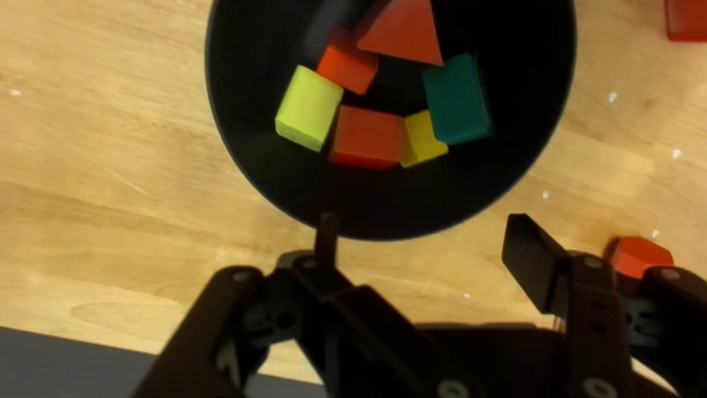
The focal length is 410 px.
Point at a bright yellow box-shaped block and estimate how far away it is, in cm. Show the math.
Pixel: (312, 94)
Edges: (294, 141), (322, 77)
Size in pixels = sqrt((322 - 294)^2 + (141 - 77)^2) = 70 px
Physical size ≈ 3.9 cm
Distance from the camera = focal length * physical size / size in pixels = 410 * 3.9 / 70 = 22.8 cm
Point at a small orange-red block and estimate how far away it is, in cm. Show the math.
Pixel: (347, 67)
Edges: (326, 49), (375, 73)
Size in pixels = sqrt((375 - 326)^2 + (73 - 49)^2) = 55 px
Physical size ≈ 2.8 cm
Distance from the camera = focal length * physical size / size in pixels = 410 * 2.8 / 55 = 20.9 cm
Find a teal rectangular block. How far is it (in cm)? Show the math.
Pixel: (453, 80)
Edges: (447, 60), (465, 141)
Size in pixels = sqrt((465 - 447)^2 + (141 - 60)^2) = 83 px
Physical size ≈ 4.4 cm
Distance from the camera = focal length * physical size / size in pixels = 410 * 4.4 / 83 = 21.7 cm
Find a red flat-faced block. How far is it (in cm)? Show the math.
Pixel: (367, 147)
Edges: (335, 133), (401, 145)
Size in pixels = sqrt((401 - 335)^2 + (145 - 133)^2) = 67 px
Physical size ≈ 3.8 cm
Distance from the camera = focal length * physical size / size in pixels = 410 * 3.8 / 67 = 23.3 cm
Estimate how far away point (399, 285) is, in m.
0.339
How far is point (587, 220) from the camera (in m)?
0.314
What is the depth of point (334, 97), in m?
0.224
